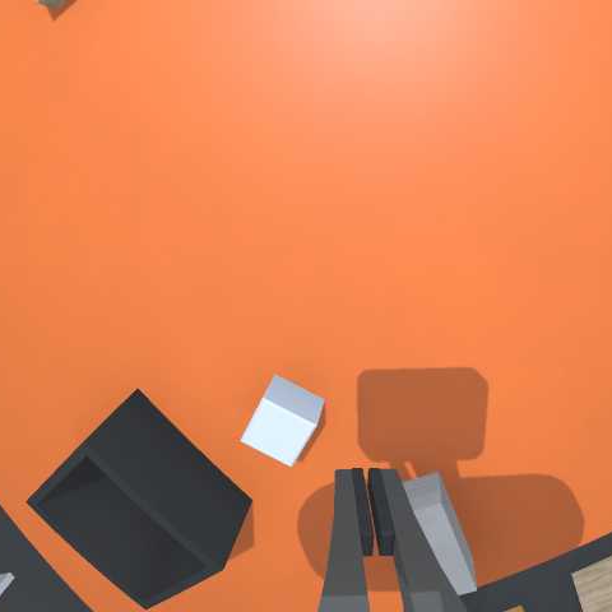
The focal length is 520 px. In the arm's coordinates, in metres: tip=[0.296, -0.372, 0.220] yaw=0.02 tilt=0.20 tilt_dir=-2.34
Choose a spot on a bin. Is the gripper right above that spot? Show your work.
Bin: at (160, 488)
Going straight down, the gripper lands at: (387, 273)
Offset right in the picture ≈ -0.119 m
Offset up in the picture ≈ -0.120 m
Picture right, in the arm's axes = (cos(yaw), sin(yaw)) = (cos(0.02), sin(0.02)) = (1.000, 0.020)
Picture up, in the arm's axes = (-sin(yaw), cos(yaw)) = (-0.020, 1.000)
Move = offset right * picture right + offset up * picture up = -0.119 * (1.000, 0.020) + (-0.120) * (-0.020, 1.000) = (-0.117, -0.122) m
Goal = tip + move = (0.296, -0.372) + (-0.117, -0.122) = (0.179, -0.494) m
Length of the move = sqrt((-0.117)^2 + (-0.122)^2) = 0.169 m
Lined up (within 0.02 m)? 0.169 >= 0.02, so no
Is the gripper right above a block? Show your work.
Block: at (283, 421)
Going straight down, the gripper lands at: (387, 273)
Offset right in the picture ≈ -0.050 m
Offset up in the picture ≈ -0.076 m
Picture right, in the arm's axes = (cos(yaw), sin(yaw)) = (cos(0.02), sin(0.02)) = (1.000, 0.020)
Picture up, in the arm's axes = (-sin(yaw), cos(yaw)) = (-0.020, 1.000)
Move = offset right * picture right + offset up * picture up = -0.050 * (1.000, 0.020) + (-0.076) * (-0.020, 1.000) = (-0.048, -0.077) m
Goal = tip + move = (0.296, -0.372) + (-0.048, -0.077) = (0.248, -0.449) m
Length of the move = sqrt((-0.048)^2 + (-0.077)^2) = 0.091 m
Lined up (within 0.02 m)? 0.091 >= 0.02, so no
